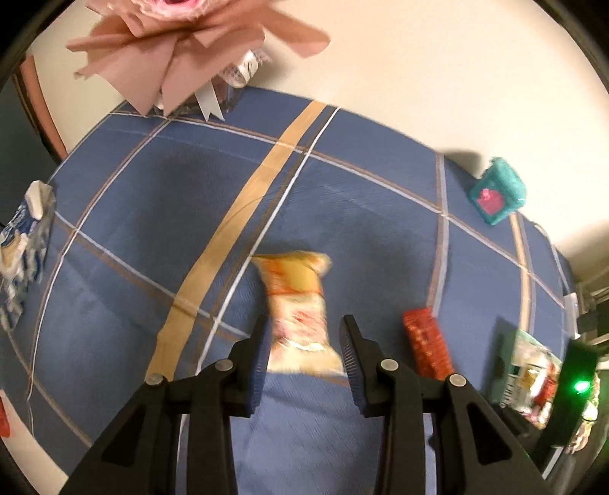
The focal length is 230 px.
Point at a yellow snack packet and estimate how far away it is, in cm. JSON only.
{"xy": [297, 308], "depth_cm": 16.6}
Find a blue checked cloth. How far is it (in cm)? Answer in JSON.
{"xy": [152, 229], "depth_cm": 21.1}
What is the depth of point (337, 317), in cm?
20.7
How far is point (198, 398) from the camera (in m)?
0.055
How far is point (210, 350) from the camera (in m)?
0.178
